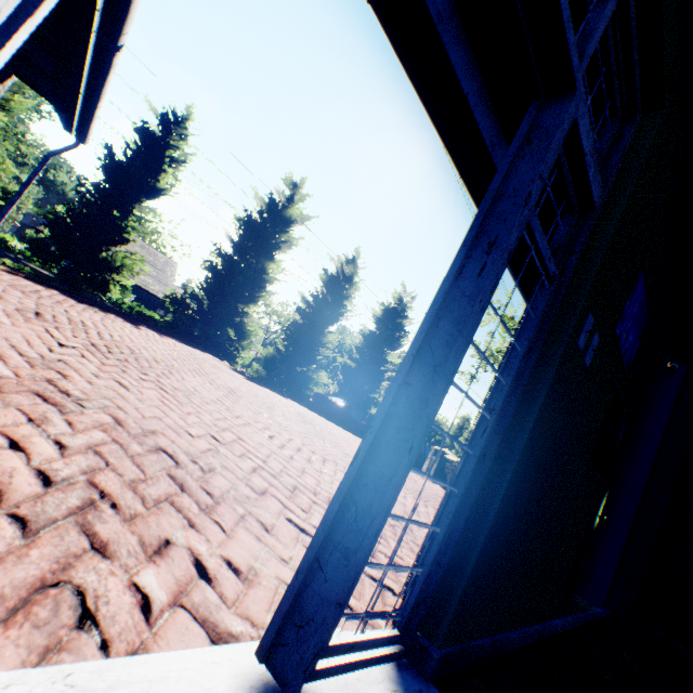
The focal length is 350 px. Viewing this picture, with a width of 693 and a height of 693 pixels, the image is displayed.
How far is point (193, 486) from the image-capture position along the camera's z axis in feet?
6.93

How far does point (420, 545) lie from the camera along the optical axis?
59.9 inches

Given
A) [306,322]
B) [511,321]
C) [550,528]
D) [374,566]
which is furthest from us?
[511,321]

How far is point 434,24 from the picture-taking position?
228 centimetres

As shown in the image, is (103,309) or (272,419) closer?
(272,419)

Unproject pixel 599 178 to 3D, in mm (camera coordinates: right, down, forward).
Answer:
(1221, -813, 1673)

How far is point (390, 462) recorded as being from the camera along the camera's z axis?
3.51ft

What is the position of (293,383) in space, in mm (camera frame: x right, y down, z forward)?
(-2998, 2133, 19781)

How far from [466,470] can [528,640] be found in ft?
5.48

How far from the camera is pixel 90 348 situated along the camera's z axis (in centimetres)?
413

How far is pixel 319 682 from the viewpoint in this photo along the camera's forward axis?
3.44 feet

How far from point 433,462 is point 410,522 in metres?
5.67

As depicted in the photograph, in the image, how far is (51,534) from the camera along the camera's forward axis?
121 cm

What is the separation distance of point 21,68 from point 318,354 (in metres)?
15.7

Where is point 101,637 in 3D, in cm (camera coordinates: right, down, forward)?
(-68, 81, 97)

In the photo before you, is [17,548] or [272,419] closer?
[17,548]

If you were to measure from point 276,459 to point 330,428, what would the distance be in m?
4.91

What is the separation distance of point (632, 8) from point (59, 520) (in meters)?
3.17

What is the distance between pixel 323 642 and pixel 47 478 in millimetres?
1343

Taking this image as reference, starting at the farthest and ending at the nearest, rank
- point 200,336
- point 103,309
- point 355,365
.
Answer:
1. point 355,365
2. point 200,336
3. point 103,309

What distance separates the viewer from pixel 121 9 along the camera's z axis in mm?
3512

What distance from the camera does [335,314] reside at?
20297mm

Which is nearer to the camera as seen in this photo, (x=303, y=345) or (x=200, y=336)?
(x=200, y=336)
